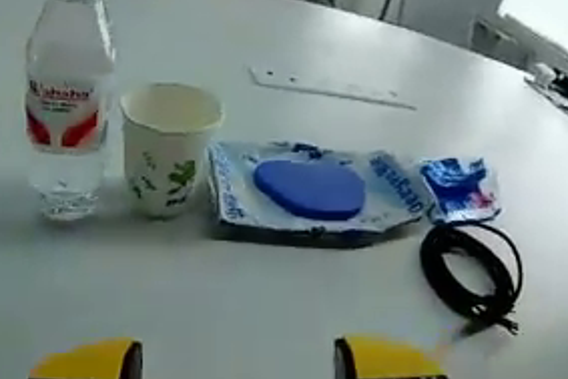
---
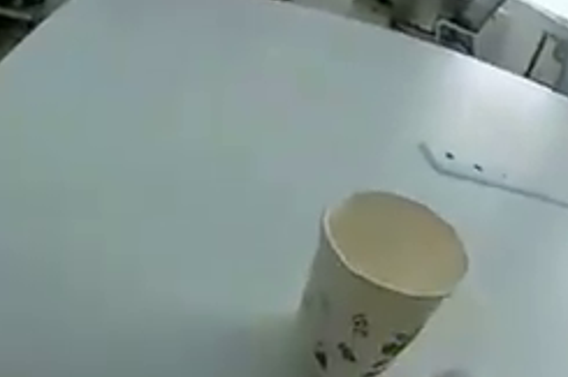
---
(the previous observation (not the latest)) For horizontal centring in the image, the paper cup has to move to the right.
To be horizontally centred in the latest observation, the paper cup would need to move left.
